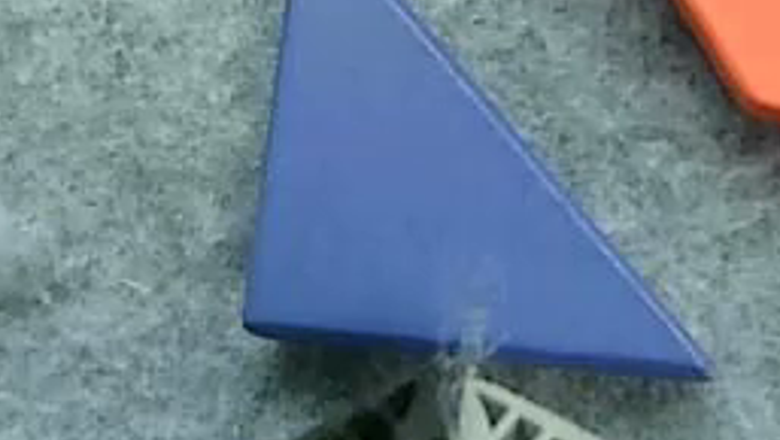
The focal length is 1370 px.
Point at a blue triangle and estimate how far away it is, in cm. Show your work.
Location: (414, 229)
Opposite edges: (271, 336), (515, 130)
Apparent size = √((515 − 271)² + (336 − 130)²) = 319 px
Actual size ≈ 3.1 cm
Distance from the camera = focal length × actual size / apparent size = 1370 × 3.1 / 319 = 13.3 cm
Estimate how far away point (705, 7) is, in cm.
13.5
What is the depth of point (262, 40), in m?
0.15
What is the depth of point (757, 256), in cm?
13.9
